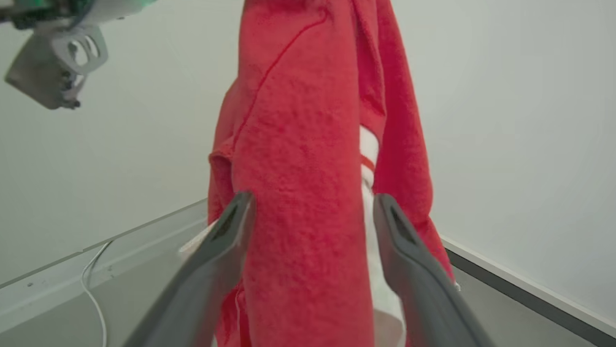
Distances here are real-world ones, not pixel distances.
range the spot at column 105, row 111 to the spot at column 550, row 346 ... 982 millimetres
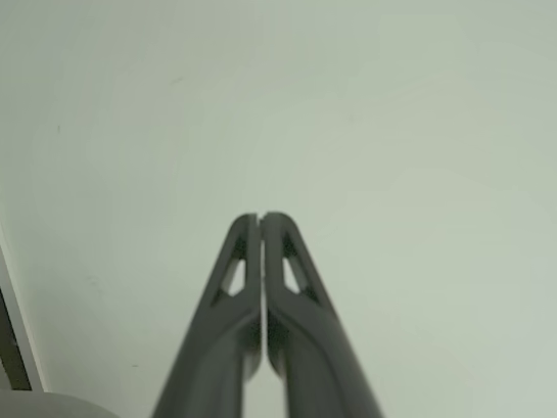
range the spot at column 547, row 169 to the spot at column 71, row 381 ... 909 millimetres
